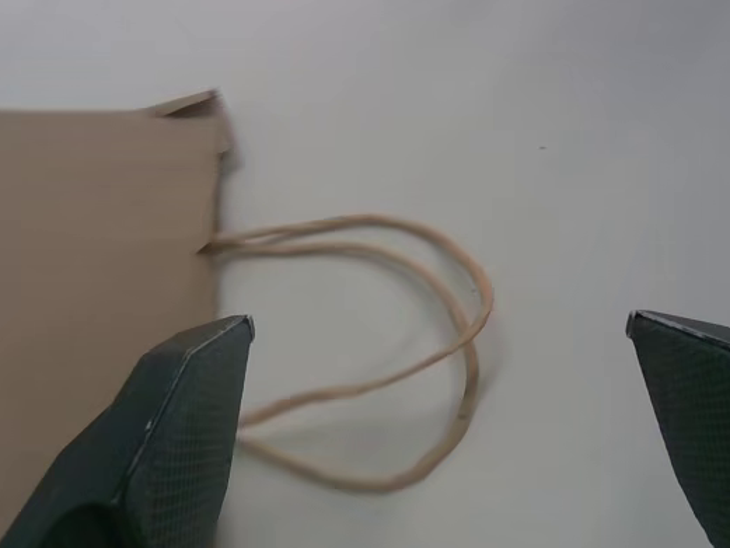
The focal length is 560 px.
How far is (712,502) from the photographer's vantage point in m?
0.075

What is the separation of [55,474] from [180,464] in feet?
0.044

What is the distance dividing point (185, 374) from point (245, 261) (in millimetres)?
136

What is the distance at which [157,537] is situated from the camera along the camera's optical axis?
0.200 ft

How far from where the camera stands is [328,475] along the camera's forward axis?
0.161 metres

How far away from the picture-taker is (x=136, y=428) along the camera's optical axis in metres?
0.062

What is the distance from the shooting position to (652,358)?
0.304ft

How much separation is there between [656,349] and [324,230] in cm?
13.1

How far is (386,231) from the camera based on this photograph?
0.199 m

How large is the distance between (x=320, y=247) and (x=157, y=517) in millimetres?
142

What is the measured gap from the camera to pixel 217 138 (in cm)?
21.1

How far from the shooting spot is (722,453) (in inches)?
2.86

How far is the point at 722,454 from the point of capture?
0.073 metres

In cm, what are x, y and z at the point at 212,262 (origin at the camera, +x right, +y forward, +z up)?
(-5.3, 19.5, 0.4)

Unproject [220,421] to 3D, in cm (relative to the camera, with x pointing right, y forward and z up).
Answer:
(-2.1, 8.2, -2.2)

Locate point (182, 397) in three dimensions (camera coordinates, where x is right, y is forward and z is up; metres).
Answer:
(-0.023, 0.069, -0.015)
